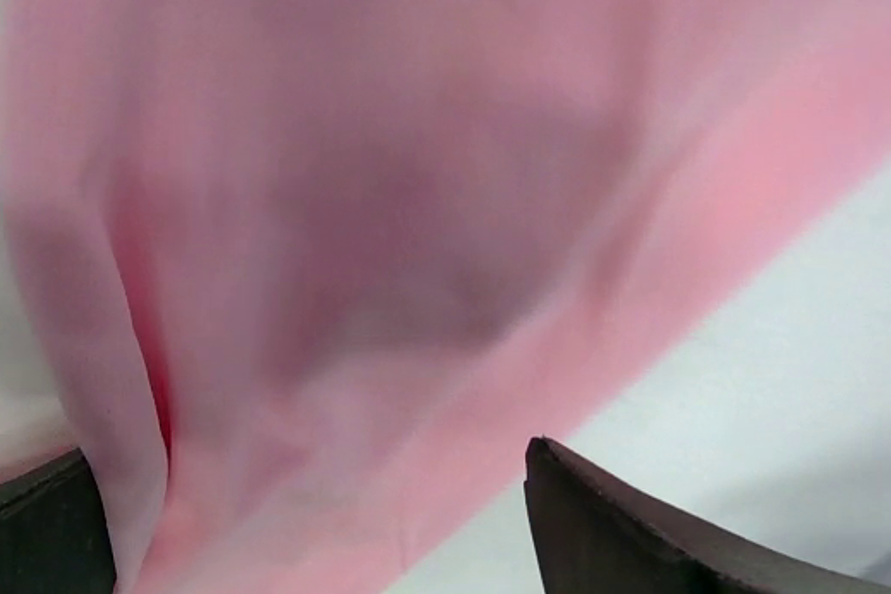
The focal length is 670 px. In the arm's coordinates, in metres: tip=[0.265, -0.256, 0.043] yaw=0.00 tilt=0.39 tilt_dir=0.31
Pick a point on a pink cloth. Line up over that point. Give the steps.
Pink cloth: pixel (357, 217)
Spot straight below the gripper: (303, 387)
Gap right in the picture ≈ 0.016 m
Gap up in the picture ≈ 0.041 m
Picture right, in the arm's axes = (cos(yaw), sin(yaw)) = (cos(0.00), sin(0.00)) = (1.000, 0.000)
Picture up, in the arm's axes = (-sin(yaw), cos(yaw)) = (0.000, 1.000)
Move = gap right * picture right + gap up * picture up = 0.016 * (1.000, 0.000) + 0.041 * (0.000, 1.000) = (0.016, 0.041) m
Target = tip + move = (0.265, -0.256) + (0.016, 0.041) = (0.281, -0.215) m
Distance to move = sqrt(0.016^2 + 0.041^2) = 0.044 m
Lined up to begin with (within 0.02 m)? 0.044 >= 0.02, so no
